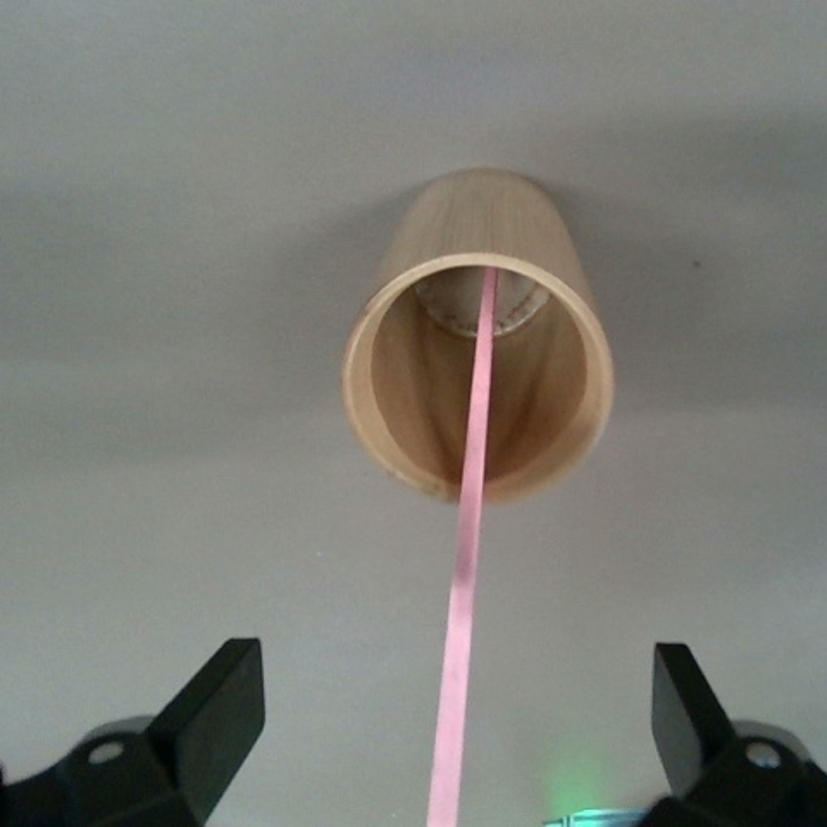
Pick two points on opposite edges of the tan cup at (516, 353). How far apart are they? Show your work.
Physical size: about 7.2 cm
Edge pixels: (378, 291), (611, 397)
Size in pixels = sqrt((611 - 378)^2 + (397 - 291)^2) = 256 px
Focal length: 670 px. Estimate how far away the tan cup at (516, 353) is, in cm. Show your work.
Distance = focal length * physical size / size in pixels = 670 * 7.2 / 256 = 18.8 cm
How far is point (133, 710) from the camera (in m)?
0.451
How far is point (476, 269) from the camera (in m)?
0.290
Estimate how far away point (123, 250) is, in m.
0.288
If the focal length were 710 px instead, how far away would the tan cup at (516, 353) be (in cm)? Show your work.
Distance = focal length * physical size / size in pixels = 710 * 7.2 / 256 = 20.0 cm
